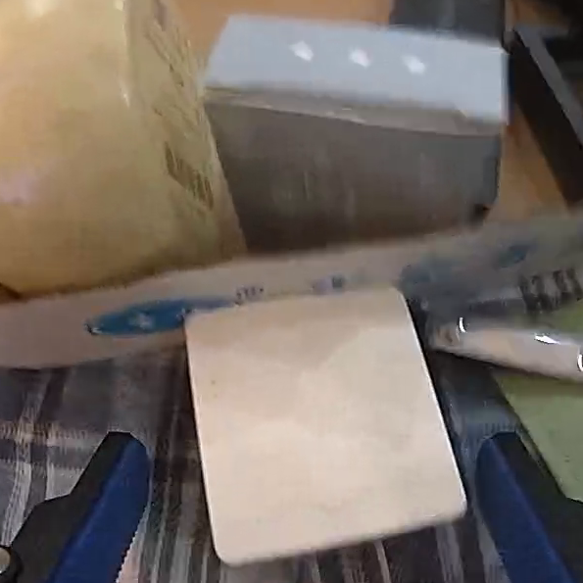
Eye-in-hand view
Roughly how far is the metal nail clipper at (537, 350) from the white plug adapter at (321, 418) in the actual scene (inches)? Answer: Measured point to point, the metal nail clipper at (537, 350) and the white plug adapter at (321, 418) are 2.1 inches apart.
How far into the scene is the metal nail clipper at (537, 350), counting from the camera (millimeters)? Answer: The metal nail clipper at (537, 350) is at a depth of 128 millimeters.
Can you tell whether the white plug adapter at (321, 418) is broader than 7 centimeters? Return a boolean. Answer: False
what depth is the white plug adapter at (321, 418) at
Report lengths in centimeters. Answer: Relative to the camera, the white plug adapter at (321, 418) sits at a depth of 10.7 centimeters.
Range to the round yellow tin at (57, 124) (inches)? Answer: In camera coordinates, the round yellow tin at (57, 124) has a depth of 3.4 inches.
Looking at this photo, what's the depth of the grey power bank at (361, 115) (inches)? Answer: The camera is separated from the grey power bank at (361, 115) by 3.4 inches.
